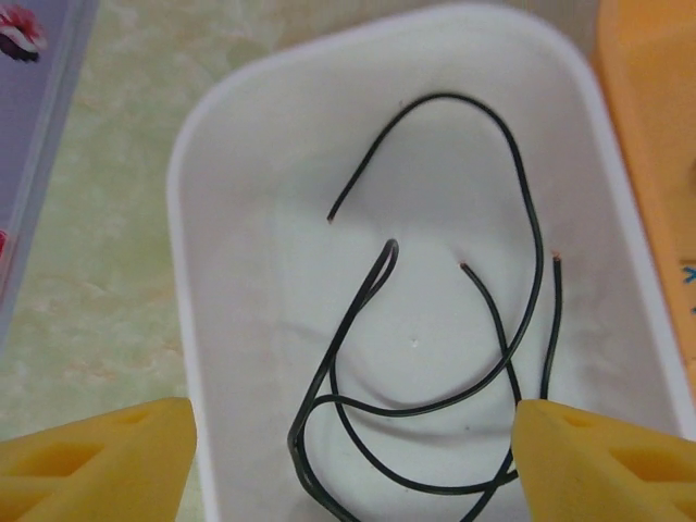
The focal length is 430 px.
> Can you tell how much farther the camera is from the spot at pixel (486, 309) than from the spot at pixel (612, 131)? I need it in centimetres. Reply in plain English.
Roughly 5.9 centimeters.
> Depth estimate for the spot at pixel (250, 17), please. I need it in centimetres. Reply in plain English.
Close to 24.8 centimeters.
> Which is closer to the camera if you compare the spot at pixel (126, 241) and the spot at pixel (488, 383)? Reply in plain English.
The closer one is the spot at pixel (488, 383).
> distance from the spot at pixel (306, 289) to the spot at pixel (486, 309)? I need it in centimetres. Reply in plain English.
Around 8.9 centimeters.
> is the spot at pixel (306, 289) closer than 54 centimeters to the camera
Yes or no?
yes
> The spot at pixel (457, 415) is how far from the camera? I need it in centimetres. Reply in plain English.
Somewhere near 19.8 centimeters.
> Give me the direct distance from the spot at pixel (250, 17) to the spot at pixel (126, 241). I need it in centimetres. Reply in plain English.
That's roughly 14.9 centimeters.
